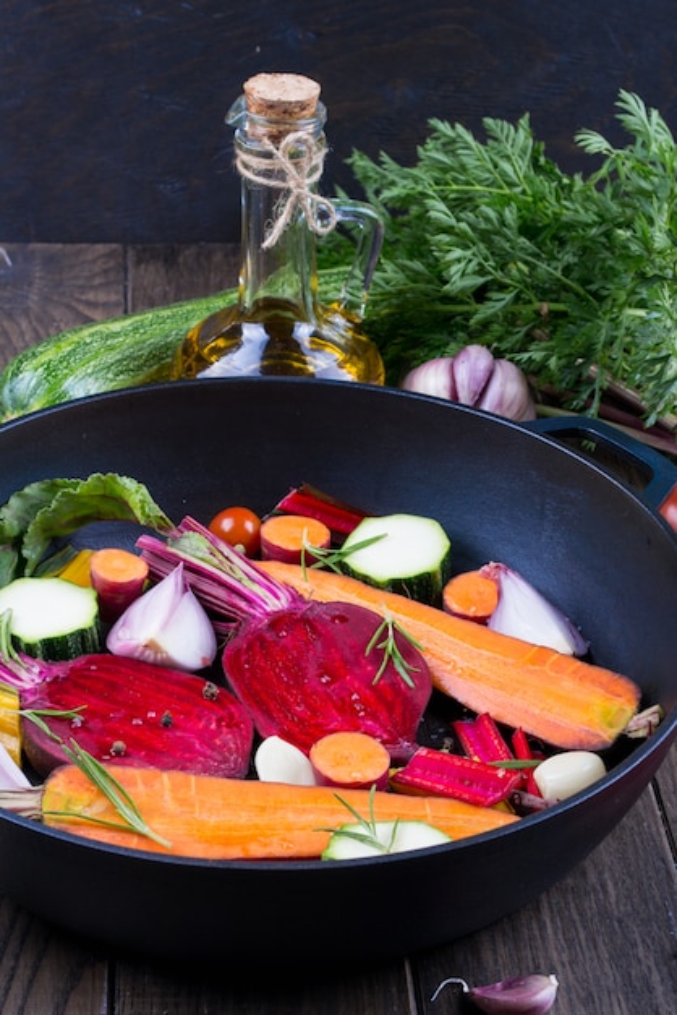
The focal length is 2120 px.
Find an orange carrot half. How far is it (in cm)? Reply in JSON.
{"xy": [240, 814], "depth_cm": 69.5}
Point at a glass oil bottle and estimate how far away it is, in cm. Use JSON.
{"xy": [289, 253], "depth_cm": 89.6}
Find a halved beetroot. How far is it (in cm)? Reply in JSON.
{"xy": [135, 715], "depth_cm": 75.3}
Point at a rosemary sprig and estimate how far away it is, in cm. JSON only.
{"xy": [97, 780], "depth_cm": 69.4}
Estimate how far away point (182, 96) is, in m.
1.21
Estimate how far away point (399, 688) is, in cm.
77.7
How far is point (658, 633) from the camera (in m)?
0.79
